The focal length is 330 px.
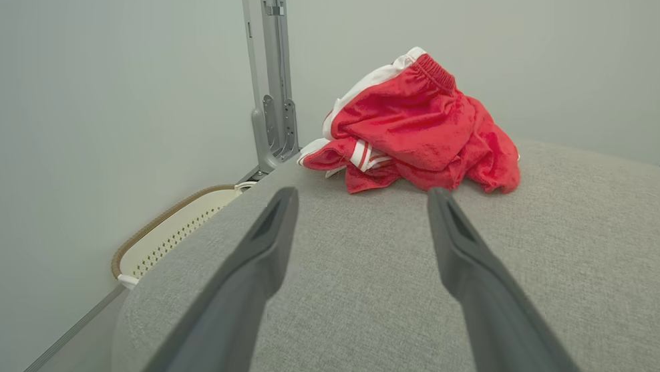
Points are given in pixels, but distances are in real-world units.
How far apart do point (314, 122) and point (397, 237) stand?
732 millimetres

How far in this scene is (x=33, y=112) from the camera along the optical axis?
1.412 feet

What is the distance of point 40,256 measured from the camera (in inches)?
18.87

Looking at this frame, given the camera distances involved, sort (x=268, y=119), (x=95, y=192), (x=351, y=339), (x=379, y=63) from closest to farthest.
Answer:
(x=351, y=339)
(x=95, y=192)
(x=379, y=63)
(x=268, y=119)

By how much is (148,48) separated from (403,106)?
1.523ft

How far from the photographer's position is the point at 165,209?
0.669 m

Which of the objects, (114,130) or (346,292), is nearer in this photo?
(346,292)

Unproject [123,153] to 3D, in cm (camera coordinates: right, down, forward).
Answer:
(-34.5, -5.4, 56.1)

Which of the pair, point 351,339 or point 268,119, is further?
point 268,119

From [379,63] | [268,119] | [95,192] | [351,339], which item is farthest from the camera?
[268,119]

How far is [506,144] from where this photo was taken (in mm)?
345

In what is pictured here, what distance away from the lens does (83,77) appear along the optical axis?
47.6 centimetres

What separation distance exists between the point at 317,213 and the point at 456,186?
0.140 m

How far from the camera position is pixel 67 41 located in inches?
17.52

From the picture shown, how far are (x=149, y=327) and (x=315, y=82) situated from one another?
2.562 ft

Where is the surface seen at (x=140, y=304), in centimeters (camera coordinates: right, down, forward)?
(-13.5, 8.4, 24.0)

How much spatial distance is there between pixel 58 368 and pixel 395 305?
582 millimetres

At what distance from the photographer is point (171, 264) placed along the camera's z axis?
27.2 cm

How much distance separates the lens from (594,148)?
0.667 m

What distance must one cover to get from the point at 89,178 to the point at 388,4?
2.210ft

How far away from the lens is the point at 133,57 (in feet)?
1.761

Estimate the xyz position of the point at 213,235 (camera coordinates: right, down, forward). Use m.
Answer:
(-0.101, 0.043, 0.293)

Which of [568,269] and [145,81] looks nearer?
[568,269]
